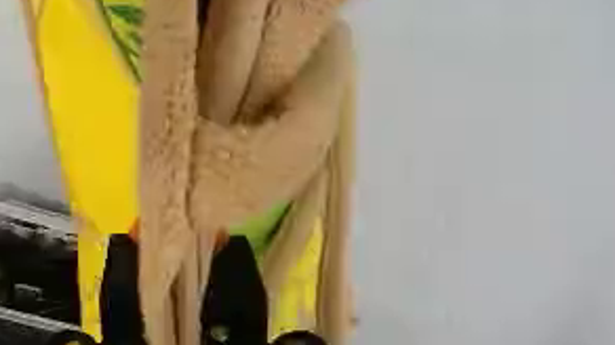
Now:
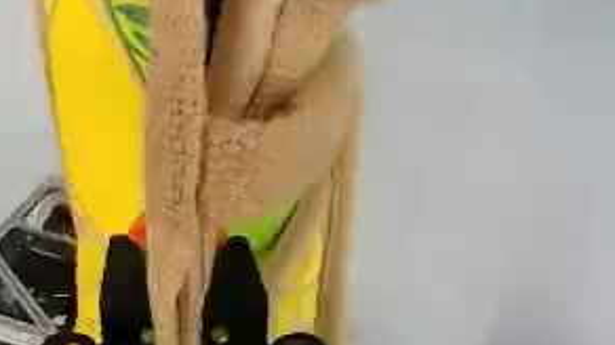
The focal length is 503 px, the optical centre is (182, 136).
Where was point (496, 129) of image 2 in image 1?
[557, 109]
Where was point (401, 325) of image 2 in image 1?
out of view
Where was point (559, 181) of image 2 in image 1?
out of view
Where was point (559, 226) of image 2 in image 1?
out of view
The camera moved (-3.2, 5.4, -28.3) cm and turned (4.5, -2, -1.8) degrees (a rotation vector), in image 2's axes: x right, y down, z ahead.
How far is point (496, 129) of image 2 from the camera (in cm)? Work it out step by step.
Same point in image 1: (557, 109)
Lens distortion: small
Corrected for the turn = (557, 109) rotated by (-4.5, 2, 1.8) degrees = (585, 161)
Shift in x = 585 - 496 = 89 px
Pixels from centre = 585 - 182 = 403 px
Depth = (focal length * move right - pixels from centre * move ahead) / shift = (503 * (-3.2) - 403 * (-28.3)) / 89 = (-1609.6 - (-11404.9)) / 89 = 9795.3 / 89 = 110.1 cm
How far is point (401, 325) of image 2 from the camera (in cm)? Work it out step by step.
Same point in image 1: out of view, so can't triangulate
Estimated depth ~ 118.4 cm
